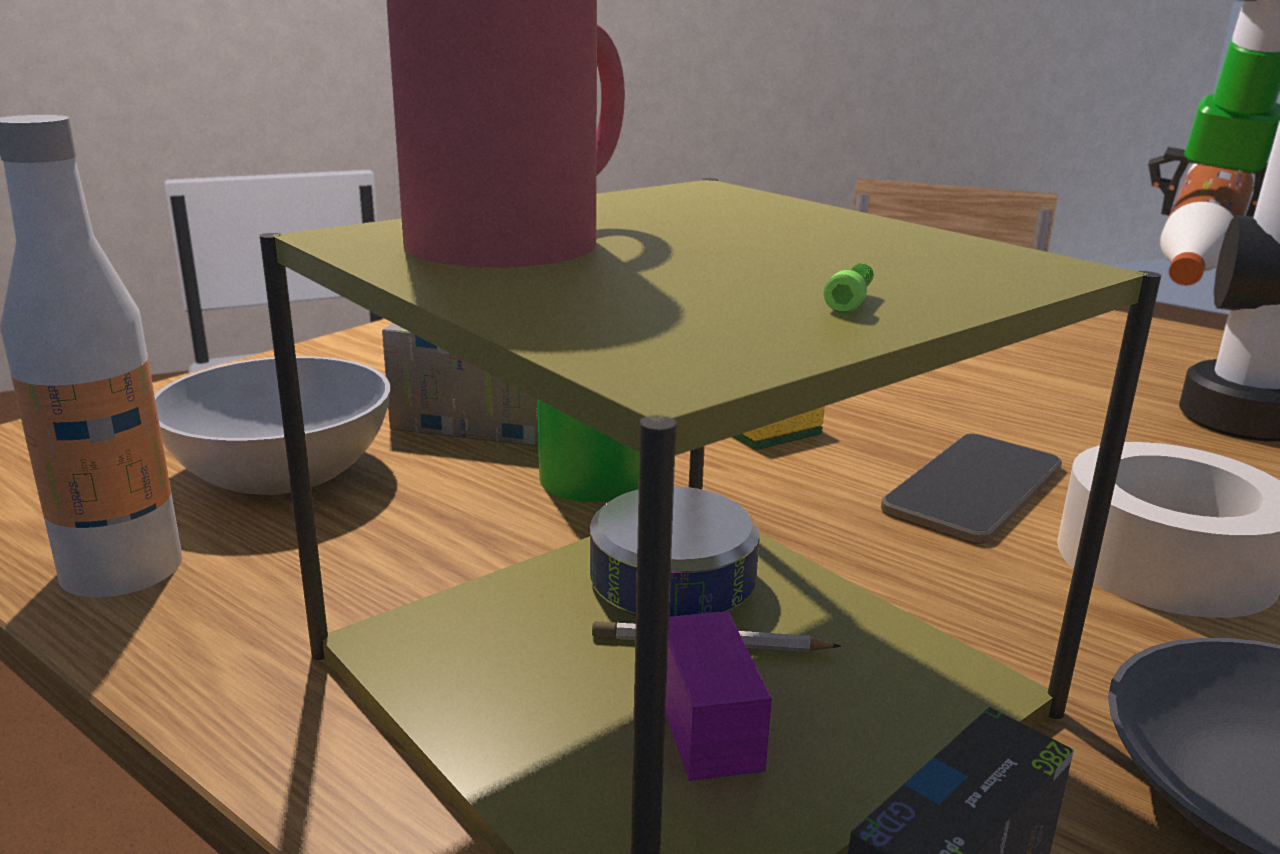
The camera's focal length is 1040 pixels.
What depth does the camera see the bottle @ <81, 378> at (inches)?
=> About 19.1 inches
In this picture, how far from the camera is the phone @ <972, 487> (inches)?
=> About 25.4 inches
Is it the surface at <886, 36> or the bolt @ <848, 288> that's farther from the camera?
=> The surface at <886, 36>
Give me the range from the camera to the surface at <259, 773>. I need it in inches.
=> About 16.3 inches
